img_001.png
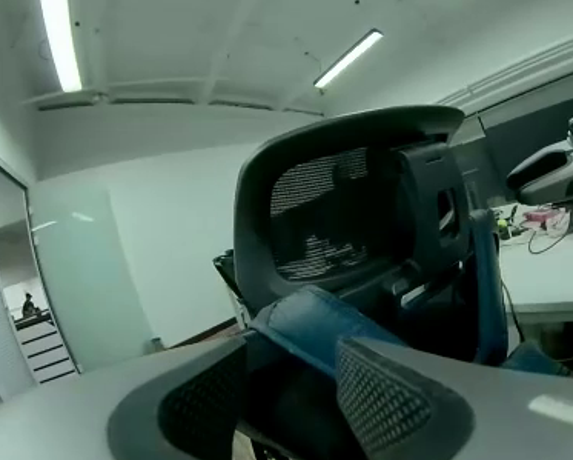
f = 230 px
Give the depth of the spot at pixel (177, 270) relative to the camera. Maybe 2.64 meters.
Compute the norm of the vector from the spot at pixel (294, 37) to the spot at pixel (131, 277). The distance is about 3.52 meters.
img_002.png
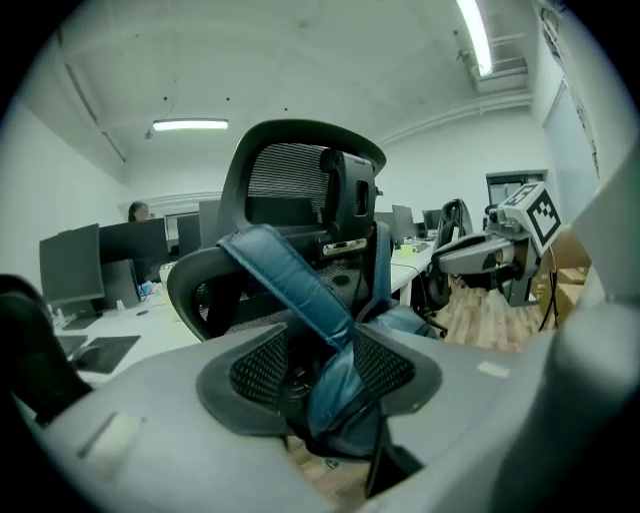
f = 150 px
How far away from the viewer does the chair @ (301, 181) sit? 0.21 meters or so.
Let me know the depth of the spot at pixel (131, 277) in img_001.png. Maybe 2.34 meters.
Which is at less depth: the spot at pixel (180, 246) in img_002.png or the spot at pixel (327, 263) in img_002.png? The spot at pixel (327, 263) in img_002.png is nearer.
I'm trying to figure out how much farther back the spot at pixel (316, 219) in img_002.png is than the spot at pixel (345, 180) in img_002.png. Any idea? That's about 0.07 meters.
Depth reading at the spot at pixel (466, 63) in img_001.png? Close to 2.21 meters.
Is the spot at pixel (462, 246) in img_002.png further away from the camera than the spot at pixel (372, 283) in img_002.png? No
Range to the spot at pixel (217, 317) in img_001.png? It's roughly 2.82 meters from the lens.
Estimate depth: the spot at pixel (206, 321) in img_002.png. Roughly 0.19 meters from the viewpoint.
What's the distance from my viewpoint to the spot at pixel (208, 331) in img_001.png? Approximately 2.69 meters.
